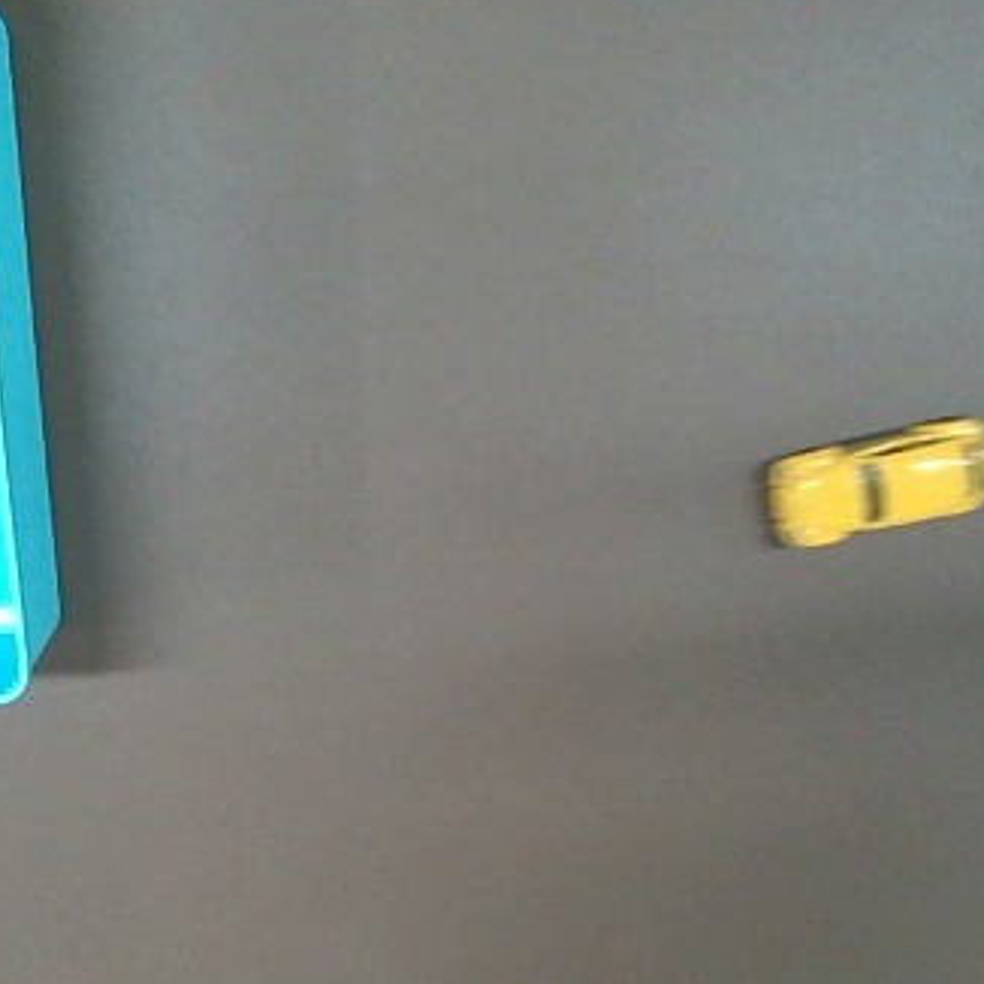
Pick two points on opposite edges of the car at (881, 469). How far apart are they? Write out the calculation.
Actual span ≈ 4.6 cm
Edge pixels: (874, 436), (895, 527)
Apparent span = √((895 - 874)² + (527 - 436)²) = 93 px
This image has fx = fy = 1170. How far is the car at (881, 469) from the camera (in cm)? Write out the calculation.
Distance = focal length × actual span / apparent span = 1170 × 4.6 / 93 = 57.9 cm
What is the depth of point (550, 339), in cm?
57.7
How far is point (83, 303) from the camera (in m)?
0.58
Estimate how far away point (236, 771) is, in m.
0.63
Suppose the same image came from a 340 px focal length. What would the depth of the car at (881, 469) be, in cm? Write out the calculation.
Distance = focal length × actual span / apparent span = 340 × 4.6 / 93 = 16.8 cm
